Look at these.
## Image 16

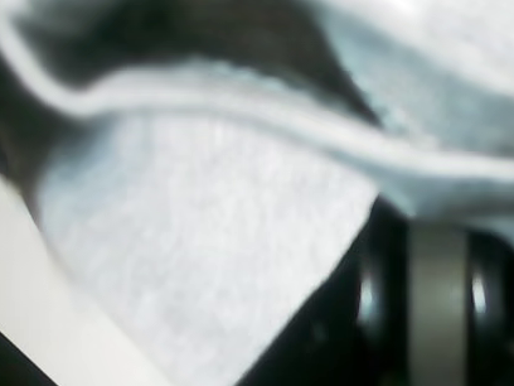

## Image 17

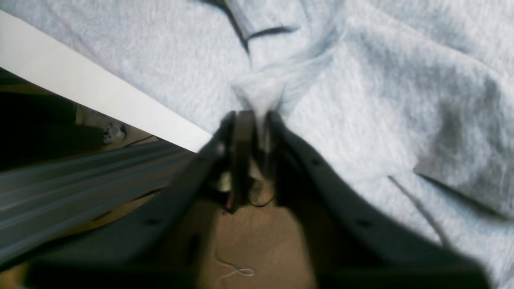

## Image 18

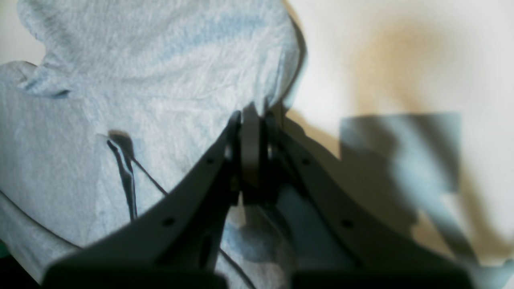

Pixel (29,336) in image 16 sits 28.1 cm from the camera.
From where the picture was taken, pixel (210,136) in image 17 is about 17.8 cm away.
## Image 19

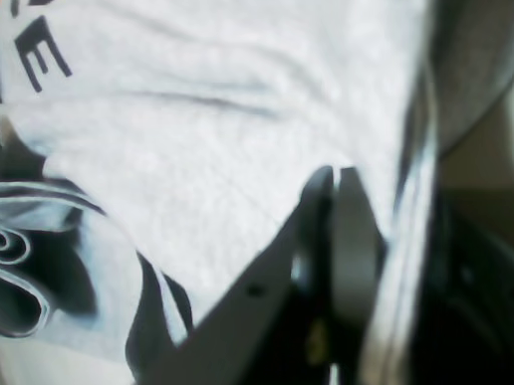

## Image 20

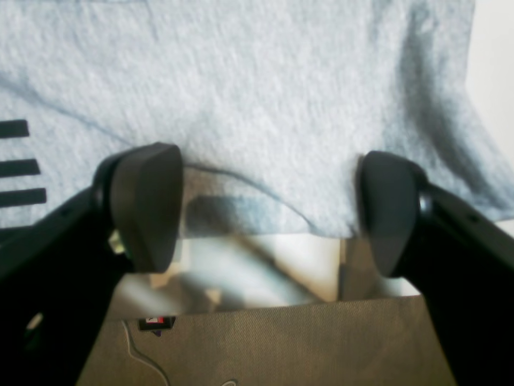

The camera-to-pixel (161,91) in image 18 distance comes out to 14.1 cm.
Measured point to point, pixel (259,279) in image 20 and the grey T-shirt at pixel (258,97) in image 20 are 8.0 cm apart.
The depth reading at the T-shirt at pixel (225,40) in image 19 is 15.8 cm.
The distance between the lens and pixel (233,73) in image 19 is 15.8 cm.
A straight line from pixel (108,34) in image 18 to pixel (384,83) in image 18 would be 18.3 cm long.
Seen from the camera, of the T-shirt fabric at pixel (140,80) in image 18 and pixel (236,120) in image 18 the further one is the T-shirt fabric at pixel (140,80) in image 18.
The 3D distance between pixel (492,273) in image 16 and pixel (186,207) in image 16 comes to 9.4 cm.
